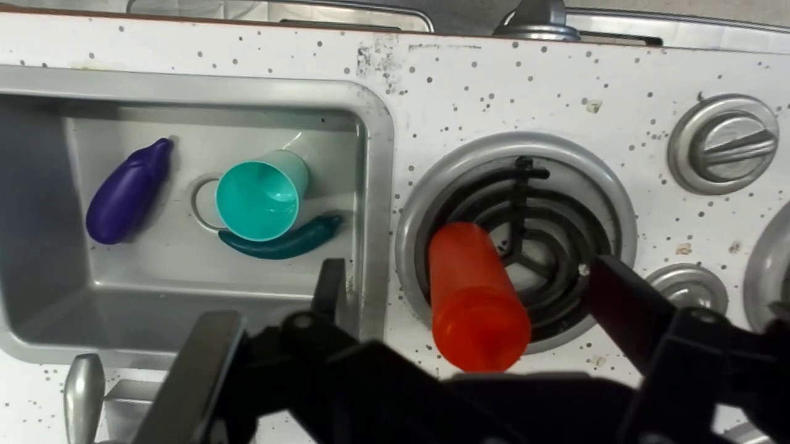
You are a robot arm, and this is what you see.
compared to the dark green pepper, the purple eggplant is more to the left in this shot.
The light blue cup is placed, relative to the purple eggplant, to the right in this shot.
